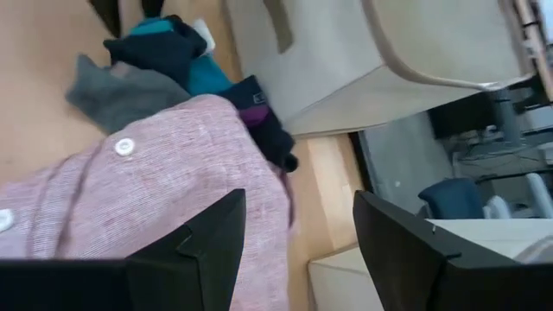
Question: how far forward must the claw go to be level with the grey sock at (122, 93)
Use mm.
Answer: 164

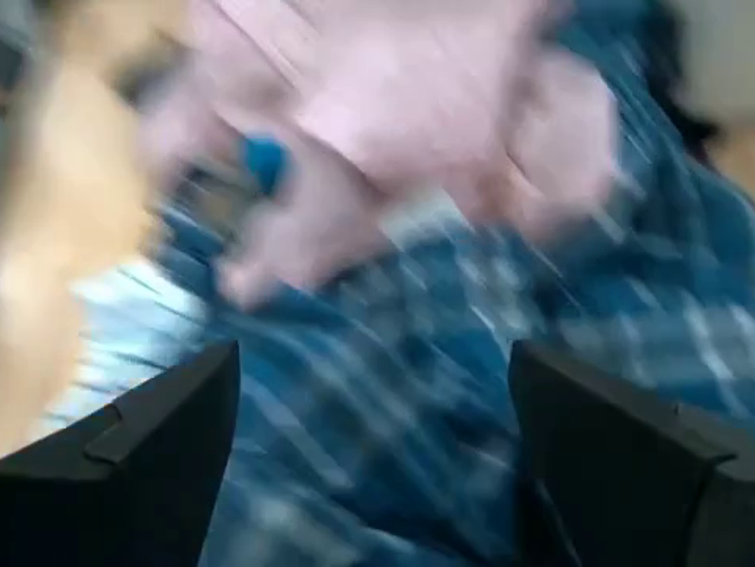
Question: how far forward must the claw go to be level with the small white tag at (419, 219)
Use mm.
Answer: 101

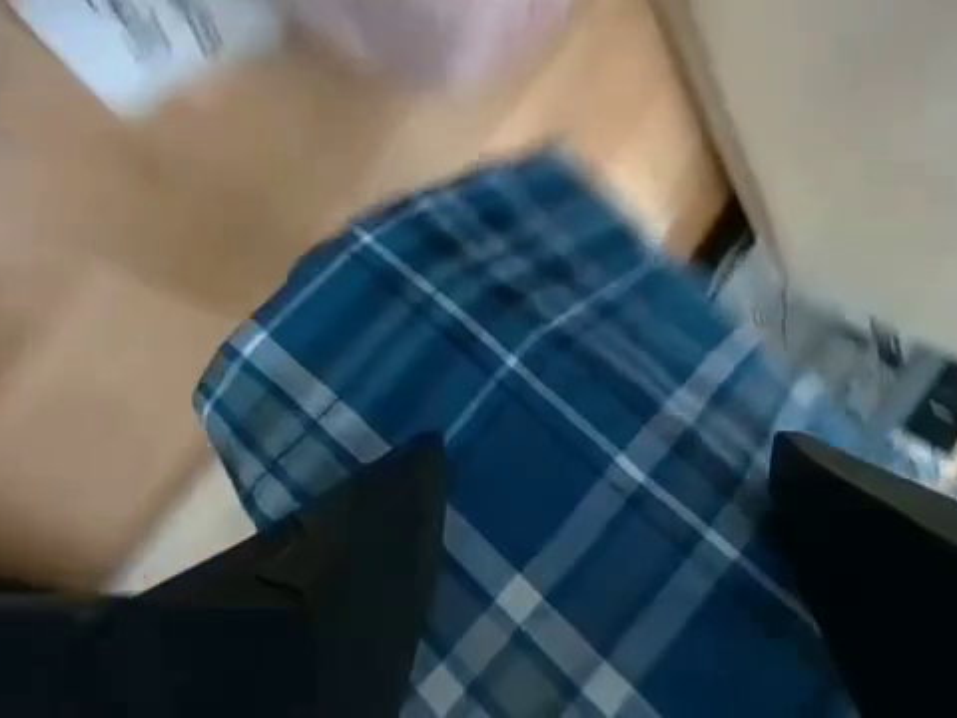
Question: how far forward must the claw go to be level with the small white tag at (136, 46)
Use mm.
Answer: 69

